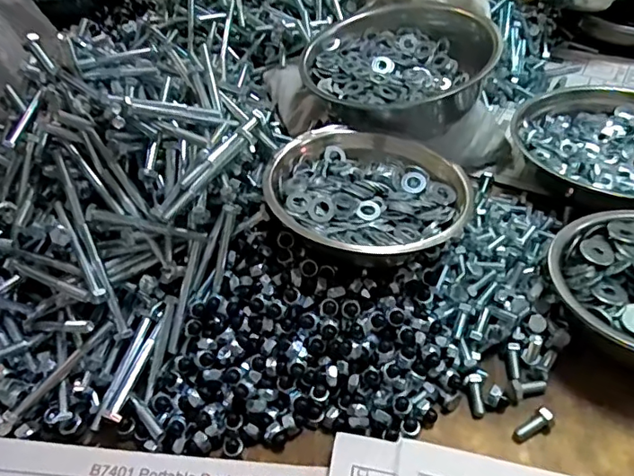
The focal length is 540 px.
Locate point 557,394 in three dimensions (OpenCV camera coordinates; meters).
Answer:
(0.201, 0.131, 0.452)

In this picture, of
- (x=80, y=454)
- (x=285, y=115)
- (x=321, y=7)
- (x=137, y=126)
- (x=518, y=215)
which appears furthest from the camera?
(x=321, y=7)

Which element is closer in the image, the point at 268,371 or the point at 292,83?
the point at 268,371

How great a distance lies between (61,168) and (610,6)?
0.845m

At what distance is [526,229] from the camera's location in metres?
0.546

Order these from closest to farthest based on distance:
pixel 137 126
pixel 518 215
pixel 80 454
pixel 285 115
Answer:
pixel 80 454 < pixel 137 126 < pixel 518 215 < pixel 285 115

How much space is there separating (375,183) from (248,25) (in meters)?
0.375

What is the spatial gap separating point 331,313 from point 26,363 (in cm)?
26.7

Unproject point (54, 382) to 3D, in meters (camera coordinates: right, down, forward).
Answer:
(-0.217, 0.119, 0.447)

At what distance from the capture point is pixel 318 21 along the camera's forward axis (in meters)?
0.744

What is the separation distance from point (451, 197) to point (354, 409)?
0.211m

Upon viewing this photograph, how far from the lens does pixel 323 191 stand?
1.595 feet

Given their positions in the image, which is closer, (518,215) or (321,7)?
(518,215)

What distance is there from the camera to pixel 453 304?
48.1 centimetres

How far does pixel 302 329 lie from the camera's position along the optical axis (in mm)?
458

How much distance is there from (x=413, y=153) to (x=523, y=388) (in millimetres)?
230

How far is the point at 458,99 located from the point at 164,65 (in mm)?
313

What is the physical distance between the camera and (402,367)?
17.49 inches

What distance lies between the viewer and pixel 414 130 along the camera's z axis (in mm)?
597

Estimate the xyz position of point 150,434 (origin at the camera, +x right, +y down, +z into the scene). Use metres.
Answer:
(-0.131, 0.154, 0.425)

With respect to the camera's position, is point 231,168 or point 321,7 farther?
point 321,7

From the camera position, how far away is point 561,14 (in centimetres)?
93.5

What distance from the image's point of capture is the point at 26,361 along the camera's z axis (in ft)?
1.529
